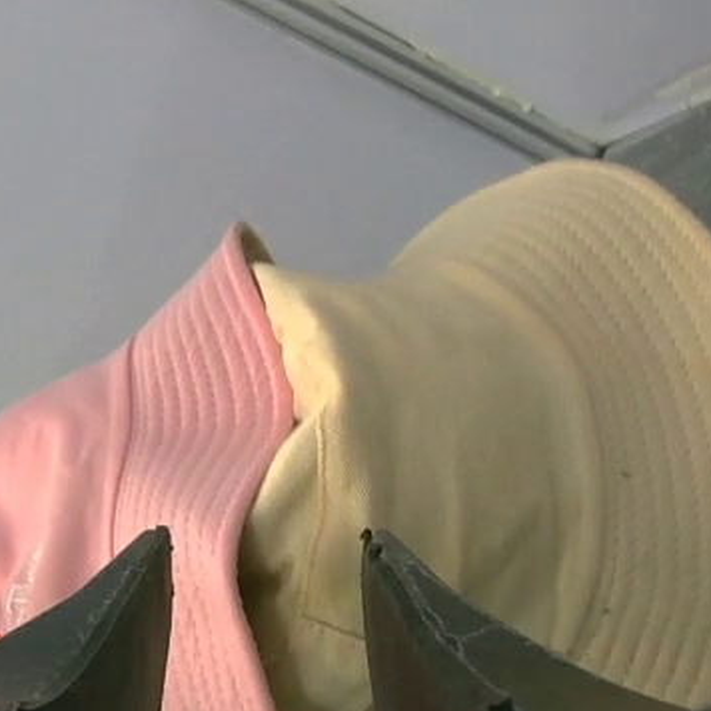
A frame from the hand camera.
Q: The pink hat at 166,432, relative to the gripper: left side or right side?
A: The lateral correction needed for the pink hat at 166,432 is to the left.
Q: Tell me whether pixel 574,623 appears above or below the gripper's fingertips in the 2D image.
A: Pixel 574,623 appears below the gripper's fingertips in the 2D image.
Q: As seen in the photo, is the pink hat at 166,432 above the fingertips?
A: Yes.
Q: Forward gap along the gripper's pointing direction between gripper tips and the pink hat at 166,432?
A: Along the gripper's pointing direction, the pink hat at 166,432 lies ahead of the fingertips by 6.8 cm.
